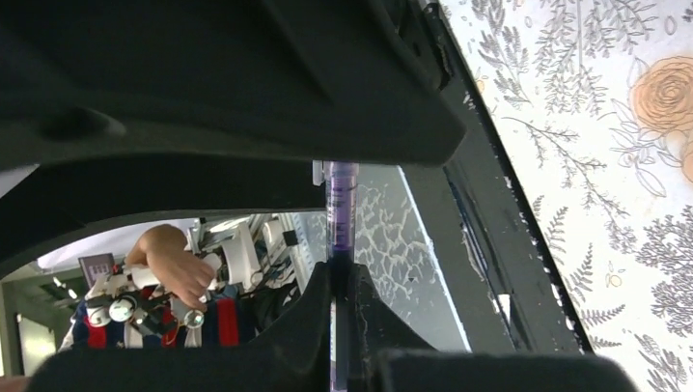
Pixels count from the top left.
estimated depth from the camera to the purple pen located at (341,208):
13.1 cm
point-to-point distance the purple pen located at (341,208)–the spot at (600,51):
21.7 cm
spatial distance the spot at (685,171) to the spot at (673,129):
2.3 cm
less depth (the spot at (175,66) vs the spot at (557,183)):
The spot at (175,66)
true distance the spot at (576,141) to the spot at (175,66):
27.3 cm
